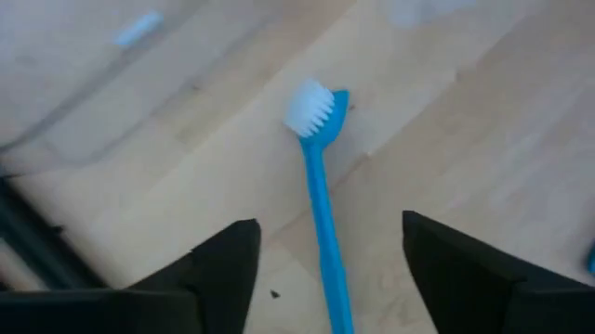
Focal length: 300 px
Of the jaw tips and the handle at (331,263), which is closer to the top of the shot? The jaw tips.
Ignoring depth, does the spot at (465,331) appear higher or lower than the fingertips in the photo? Lower.
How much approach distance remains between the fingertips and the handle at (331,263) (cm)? About 7.6 cm.
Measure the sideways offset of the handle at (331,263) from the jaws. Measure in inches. Right 0.4 in.
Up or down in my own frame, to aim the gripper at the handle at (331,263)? Down.
